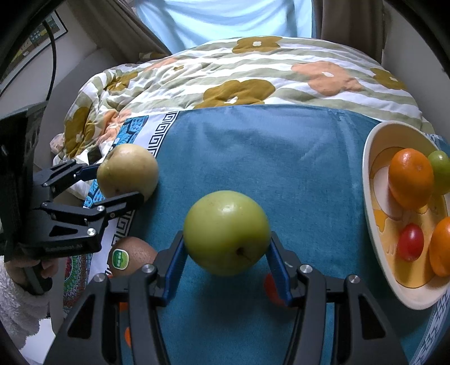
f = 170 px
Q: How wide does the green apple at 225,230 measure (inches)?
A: 2 in wide.
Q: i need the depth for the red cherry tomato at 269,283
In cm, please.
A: It's about 11 cm away.
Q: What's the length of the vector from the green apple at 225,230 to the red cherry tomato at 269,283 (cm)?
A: Estimated: 6 cm.
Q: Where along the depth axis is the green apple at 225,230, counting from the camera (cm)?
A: Roughly 9 cm from the viewpoint.
